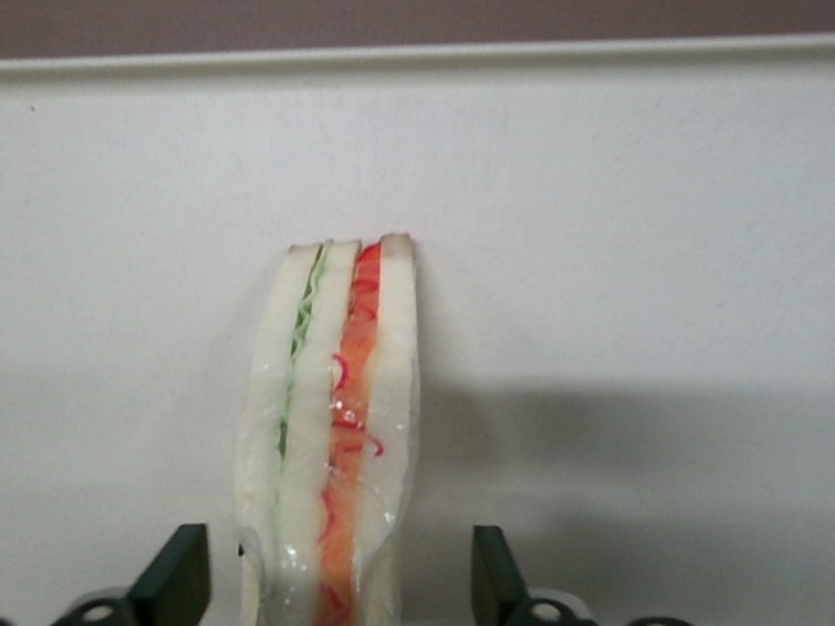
> Quick sanity check: is the sandwich at column 331, row 469 closer than 1 centimetre to the end effector tips?
No.
> Quick sanity check: is the cream tray at column 629, row 241 closer than 20 centimetres to the end effector tips?
Yes.
